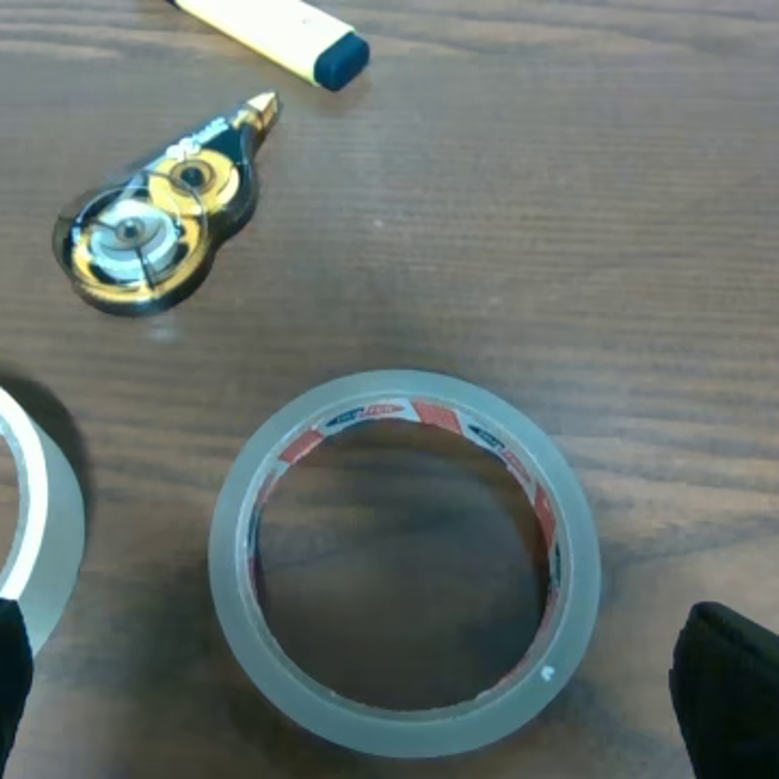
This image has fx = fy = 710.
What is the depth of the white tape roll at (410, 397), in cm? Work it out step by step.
Real size ≈ 9.2 cm
Edges: (210, 563), (598, 563)
Apparent size = 598 − 210 = 388 px
Depth = focal length × real size / apparent size = 710 × 9.2 / 388 = 16.8 cm
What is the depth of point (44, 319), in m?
0.217
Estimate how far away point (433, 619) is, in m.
0.173
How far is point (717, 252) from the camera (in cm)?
22.2
